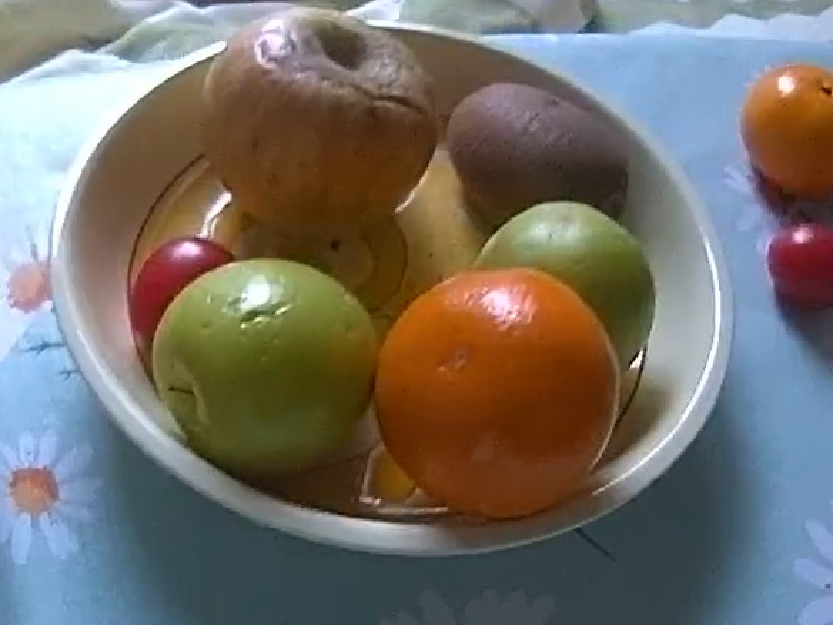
Looking at this photo, which side of the wrinkled brown apple at pixel (x=318, y=109) holds the red tomato at pixel (x=810, y=263), left or right?
=> right
Viewing this photo the right way up, on which side of the red tomato at pixel (x=810, y=263) does the wrinkled brown apple at pixel (x=318, y=109) appear: left or right?
=> left
A curtain is raised over the photo from its bottom edge. Which of the wrinkled brown apple at pixel (x=318, y=109) or the red tomato at pixel (x=810, y=263) gets covered first?
=> the red tomato
Does a band rising from the image's bottom edge touch the red tomato at pixel (x=810, y=263) before it touches the wrinkled brown apple at pixel (x=318, y=109)?
=> yes
